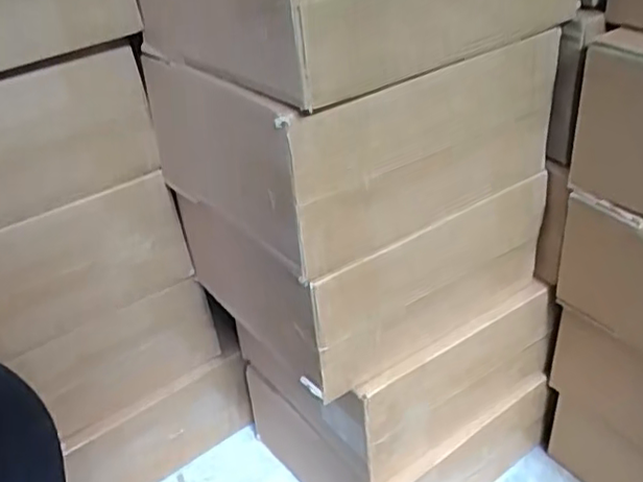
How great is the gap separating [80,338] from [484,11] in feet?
1.582

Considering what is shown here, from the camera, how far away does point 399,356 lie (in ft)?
1.903

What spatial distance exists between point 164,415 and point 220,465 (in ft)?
0.379

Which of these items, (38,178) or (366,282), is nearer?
(366,282)

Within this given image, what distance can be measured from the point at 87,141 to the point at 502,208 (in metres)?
0.357

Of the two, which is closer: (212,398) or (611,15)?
(611,15)

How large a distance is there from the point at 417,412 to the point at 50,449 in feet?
1.135

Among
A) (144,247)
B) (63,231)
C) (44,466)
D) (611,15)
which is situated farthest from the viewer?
(144,247)

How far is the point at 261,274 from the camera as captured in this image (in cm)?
57.2

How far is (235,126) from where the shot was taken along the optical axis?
47.7cm

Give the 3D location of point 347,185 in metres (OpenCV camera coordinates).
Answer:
(0.018, -0.039, 0.461)

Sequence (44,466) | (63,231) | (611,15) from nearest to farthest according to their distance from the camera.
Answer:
(44,466)
(611,15)
(63,231)

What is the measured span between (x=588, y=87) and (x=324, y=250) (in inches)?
9.99

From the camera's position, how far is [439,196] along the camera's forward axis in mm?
522

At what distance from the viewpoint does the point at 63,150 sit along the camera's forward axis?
561 millimetres

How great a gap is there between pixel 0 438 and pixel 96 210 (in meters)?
0.278

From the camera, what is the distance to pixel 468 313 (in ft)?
2.001

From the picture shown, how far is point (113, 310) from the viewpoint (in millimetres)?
676

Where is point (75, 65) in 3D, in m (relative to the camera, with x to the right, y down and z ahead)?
(-0.200, -0.143, 0.542)

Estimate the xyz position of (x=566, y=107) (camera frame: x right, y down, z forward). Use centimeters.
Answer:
(20.8, -11.3, 56.6)

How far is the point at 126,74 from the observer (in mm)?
570

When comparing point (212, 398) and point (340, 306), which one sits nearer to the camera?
point (340, 306)

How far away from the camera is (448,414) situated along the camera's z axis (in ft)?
2.146
